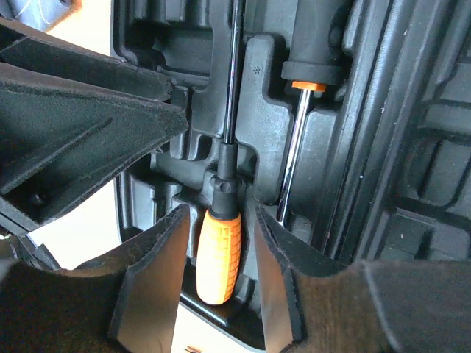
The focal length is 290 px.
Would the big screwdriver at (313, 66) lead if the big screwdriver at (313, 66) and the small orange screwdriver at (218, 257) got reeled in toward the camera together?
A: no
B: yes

B

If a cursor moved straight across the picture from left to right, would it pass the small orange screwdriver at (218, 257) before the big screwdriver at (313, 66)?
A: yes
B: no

A

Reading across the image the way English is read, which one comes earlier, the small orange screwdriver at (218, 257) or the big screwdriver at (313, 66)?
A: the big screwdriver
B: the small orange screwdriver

B

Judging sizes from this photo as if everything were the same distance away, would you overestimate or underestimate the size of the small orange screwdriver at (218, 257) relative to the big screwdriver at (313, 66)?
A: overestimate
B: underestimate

B

